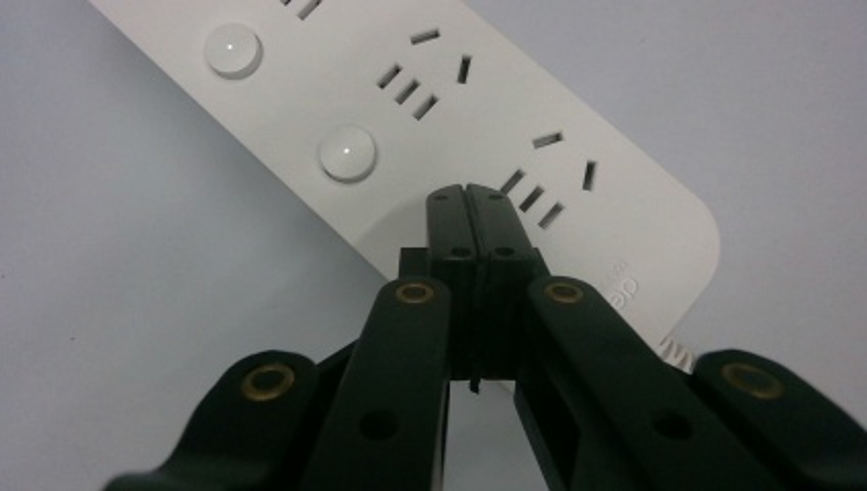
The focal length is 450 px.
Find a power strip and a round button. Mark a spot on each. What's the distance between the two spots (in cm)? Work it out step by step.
Power strip: at (381, 97), depth ≈ 11.7 cm
Round button: at (234, 46), depth ≈ 11.8 cm
Difference in the image plane ≈ 4.2 cm
Depth difference = 11.8 − 11.7 = 0.1 cm
Straight-line distance = √(difference in the image plane² + depth difference²) = √(4.2² + 0.1²) = 4.2 cm
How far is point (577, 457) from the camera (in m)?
0.062
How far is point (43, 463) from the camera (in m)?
0.138
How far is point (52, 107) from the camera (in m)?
0.151
